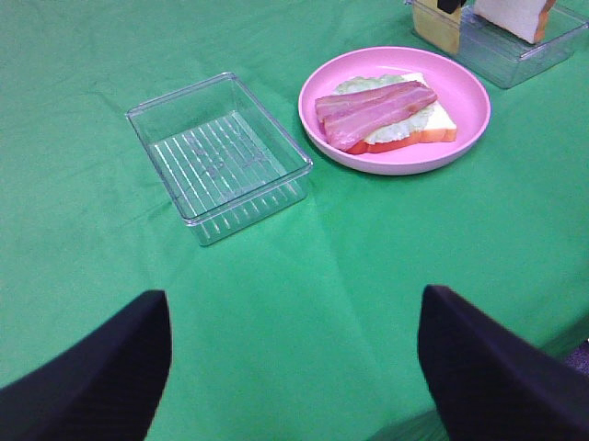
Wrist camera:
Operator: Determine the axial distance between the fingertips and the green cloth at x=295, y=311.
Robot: That'd be 22.7 centimetres.
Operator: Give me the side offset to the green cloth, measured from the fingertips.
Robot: About 0.6 centimetres to the right.
